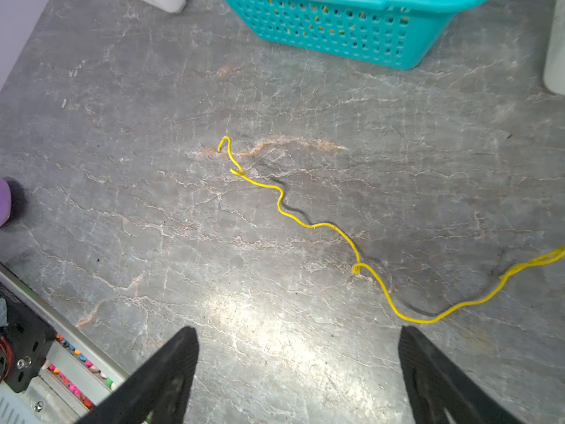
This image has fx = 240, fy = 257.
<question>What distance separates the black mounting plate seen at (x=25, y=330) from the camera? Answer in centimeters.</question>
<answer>31.7 cm</answer>
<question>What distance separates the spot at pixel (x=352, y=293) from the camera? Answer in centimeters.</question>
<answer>21.7 cm</answer>
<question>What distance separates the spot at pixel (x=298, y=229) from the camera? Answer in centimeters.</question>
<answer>24.1 cm</answer>
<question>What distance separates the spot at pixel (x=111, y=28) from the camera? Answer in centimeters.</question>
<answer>37.9 cm</answer>
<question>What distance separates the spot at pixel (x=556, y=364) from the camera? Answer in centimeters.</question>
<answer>16.7 cm</answer>
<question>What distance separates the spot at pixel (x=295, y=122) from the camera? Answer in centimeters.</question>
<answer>26.0 cm</answer>
